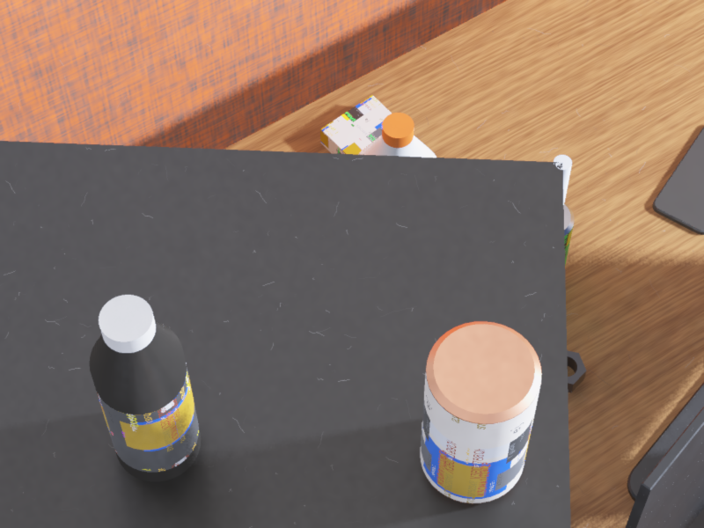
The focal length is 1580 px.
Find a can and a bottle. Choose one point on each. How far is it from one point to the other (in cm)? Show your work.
Can: pixel (478, 411), depth: about 89.0 cm
Bottle: pixel (144, 392), depth: about 90.2 cm
Offset across the image: about 18.9 cm
Depth offset = 90.2 - 89.0 = 1.2 cm
Total distance = sqrt(offset across the image^2 + depth offset^2) = sqrt(18.9^2 + 1.2^2) = 18.9 cm
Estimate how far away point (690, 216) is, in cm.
179.5
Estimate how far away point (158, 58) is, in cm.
196.4
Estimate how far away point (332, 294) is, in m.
1.072
